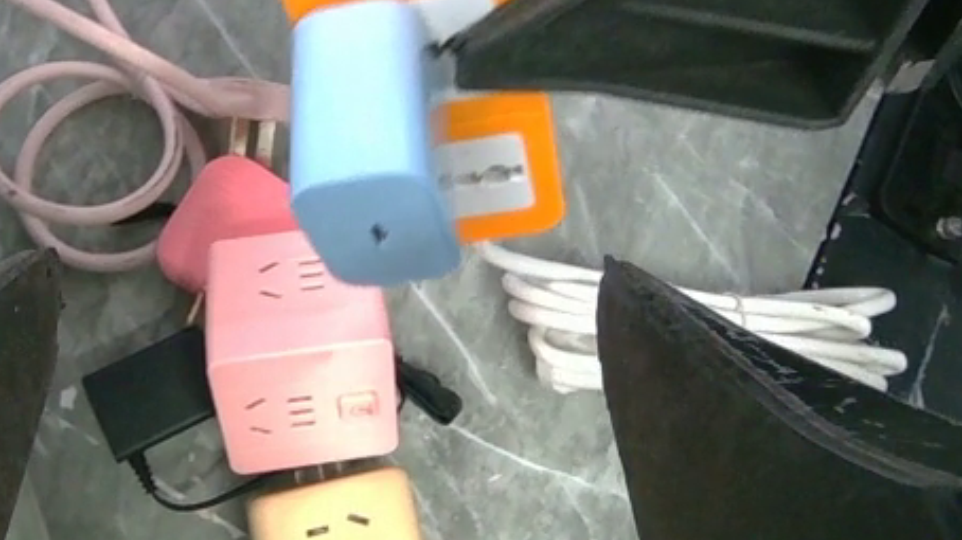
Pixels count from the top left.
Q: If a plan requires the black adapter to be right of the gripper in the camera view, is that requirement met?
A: No
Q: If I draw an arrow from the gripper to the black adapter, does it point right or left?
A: Left
